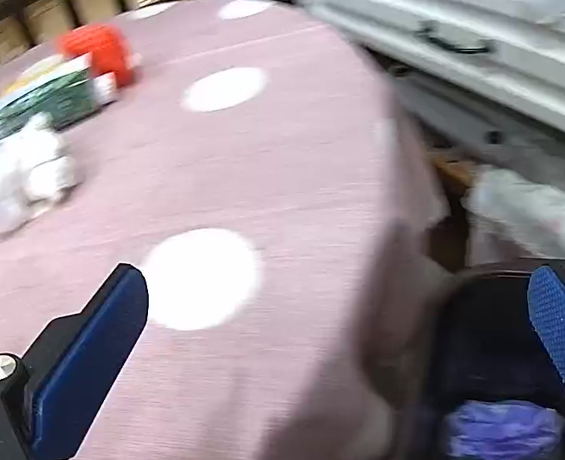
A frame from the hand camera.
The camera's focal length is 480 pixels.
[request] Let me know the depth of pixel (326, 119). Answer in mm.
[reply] 324 millimeters
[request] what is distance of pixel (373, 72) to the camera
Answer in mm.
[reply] 354 millimeters
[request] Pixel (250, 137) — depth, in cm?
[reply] 33.0 centimeters
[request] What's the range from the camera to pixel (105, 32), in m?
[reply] 0.412 meters
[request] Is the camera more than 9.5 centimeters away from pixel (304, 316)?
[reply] yep
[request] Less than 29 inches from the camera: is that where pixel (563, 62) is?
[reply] yep
